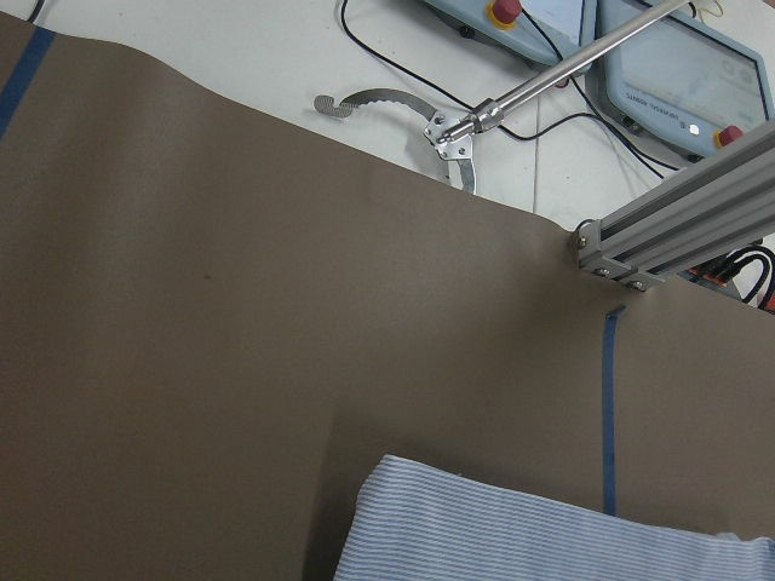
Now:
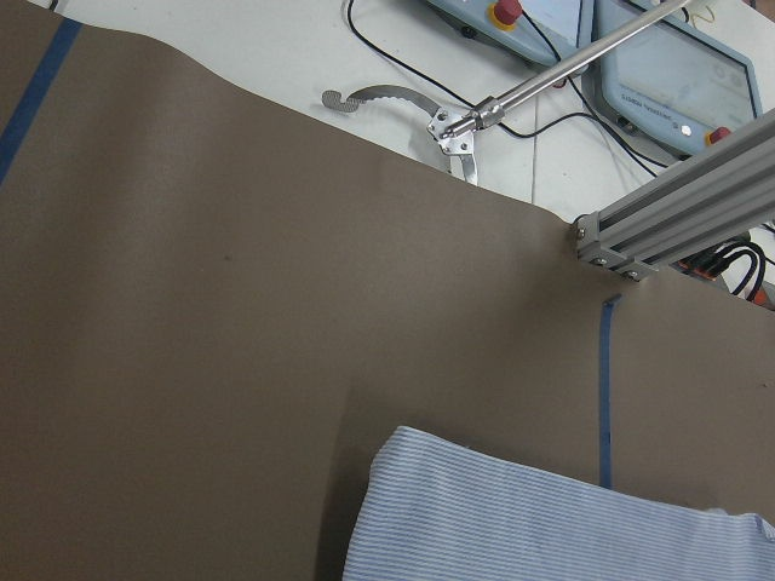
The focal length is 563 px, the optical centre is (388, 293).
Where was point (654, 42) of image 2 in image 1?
[660, 39]
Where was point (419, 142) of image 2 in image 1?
[415, 147]
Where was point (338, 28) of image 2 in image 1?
[331, 30]
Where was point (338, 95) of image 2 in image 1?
[331, 99]
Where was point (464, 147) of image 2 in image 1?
[462, 151]
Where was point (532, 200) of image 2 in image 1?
[533, 206]
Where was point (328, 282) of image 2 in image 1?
[313, 300]
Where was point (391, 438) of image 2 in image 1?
[377, 468]
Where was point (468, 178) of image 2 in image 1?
[465, 185]
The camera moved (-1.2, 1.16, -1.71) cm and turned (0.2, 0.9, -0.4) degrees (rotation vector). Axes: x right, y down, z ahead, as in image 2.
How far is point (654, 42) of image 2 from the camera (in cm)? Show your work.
Same point in image 1: (660, 39)
Lens distortion: small
With the camera's turn undone = (660, 39) rotated by (-0.2, -0.9, 0.4) degrees = (650, 45)
Shift in x = 650 - 654 = -4 px, too small to triangulate
Depth by eye ≈ 73.6 cm
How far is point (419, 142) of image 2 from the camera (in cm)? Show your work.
Same point in image 1: (415, 147)
Lens distortion: small
With the camera's turn undone = (415, 147) rotated by (-0.2, -0.9, 0.4) degrees = (407, 149)
Shift in x = 407 - 419 = -12 px
Pixels from centre = 407 - 388 = 19 px
Depth = (focal length × move right - pixels from centre × move ahead) / shift = (563 × (-1.2) - 19 × (-1.71)) / (-12) = (-675.6 - (-32.49)) / (-12) = -643.11 / (-12) = 53.6 cm
